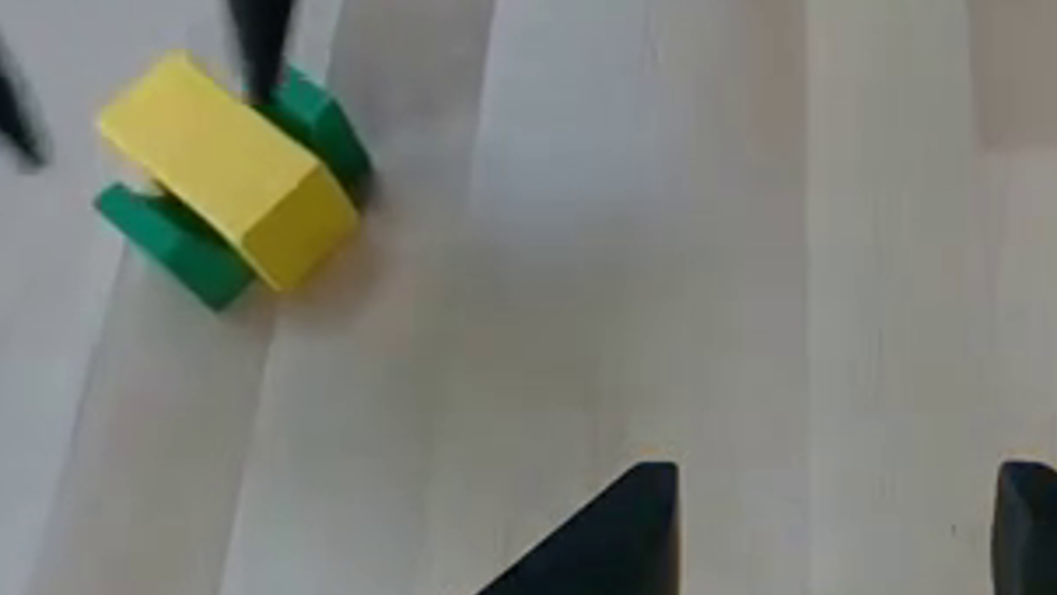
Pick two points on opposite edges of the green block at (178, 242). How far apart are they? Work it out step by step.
Actual size ≈ 3.9 cm
Opposite edges: (118, 187), (237, 295)
Apparent size = √((237 - 118)² + (295 - 187)²) = 161 px
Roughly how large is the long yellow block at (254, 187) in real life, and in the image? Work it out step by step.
Actual size ≈ 6.7 cm
Opposite edges: (139, 84), (328, 254)
Apparent size = √((328 - 139)² + (254 - 84)²) = 254 px
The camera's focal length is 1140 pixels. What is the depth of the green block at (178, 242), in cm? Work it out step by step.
Distance = focal length · actual size / apparent size = 1140 · 3.9 / 161 = 27.6 cm
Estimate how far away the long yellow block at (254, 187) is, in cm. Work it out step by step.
Distance = focal length · actual size / apparent size = 1140 · 6.7 / 254 = 30.1 cm
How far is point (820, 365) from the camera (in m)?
0.286
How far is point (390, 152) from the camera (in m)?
0.320
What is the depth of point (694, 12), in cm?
33.5
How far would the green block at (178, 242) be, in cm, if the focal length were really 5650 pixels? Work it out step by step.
Distance = focal length · actual size / apparent size = 5650 · 3.9 / 161 = 136.9 cm
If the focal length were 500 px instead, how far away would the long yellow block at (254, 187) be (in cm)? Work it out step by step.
Distance = focal length · actual size / apparent size = 500 · 6.7 / 254 = 13.2 cm
